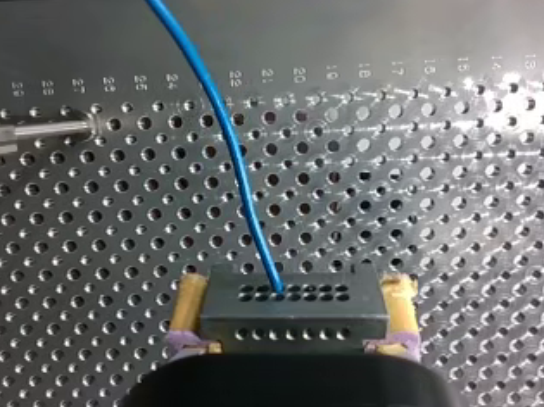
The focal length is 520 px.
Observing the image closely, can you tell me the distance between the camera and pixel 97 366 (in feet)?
1.234

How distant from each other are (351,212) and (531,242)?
118mm

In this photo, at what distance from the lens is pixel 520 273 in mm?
338

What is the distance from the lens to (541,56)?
0.312 meters

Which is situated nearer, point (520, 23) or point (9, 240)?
point (520, 23)

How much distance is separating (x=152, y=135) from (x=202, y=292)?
23.1 cm

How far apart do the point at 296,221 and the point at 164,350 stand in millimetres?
134

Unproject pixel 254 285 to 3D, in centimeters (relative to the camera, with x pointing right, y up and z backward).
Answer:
(-0.4, -2.0, -12.3)

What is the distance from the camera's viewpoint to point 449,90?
321 millimetres

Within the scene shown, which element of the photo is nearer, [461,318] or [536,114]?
[536,114]

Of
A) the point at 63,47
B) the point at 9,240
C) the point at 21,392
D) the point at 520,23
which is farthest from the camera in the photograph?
the point at 21,392

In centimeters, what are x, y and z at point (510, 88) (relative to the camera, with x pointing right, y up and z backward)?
(14.7, 7.1, -31.9)

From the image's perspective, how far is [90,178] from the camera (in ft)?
1.144

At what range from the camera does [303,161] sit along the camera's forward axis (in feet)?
1.101

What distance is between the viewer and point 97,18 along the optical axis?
1.079ft

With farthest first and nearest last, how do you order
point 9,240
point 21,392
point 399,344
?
point 21,392 → point 9,240 → point 399,344

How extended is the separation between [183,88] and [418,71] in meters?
0.147

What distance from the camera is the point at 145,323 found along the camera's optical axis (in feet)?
1.200

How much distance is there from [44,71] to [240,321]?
0.285 meters

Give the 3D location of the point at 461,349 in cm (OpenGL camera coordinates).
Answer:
(13.1, -10.1, -35.3)

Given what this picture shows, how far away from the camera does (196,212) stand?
348 millimetres

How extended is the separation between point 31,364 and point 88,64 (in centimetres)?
21.6
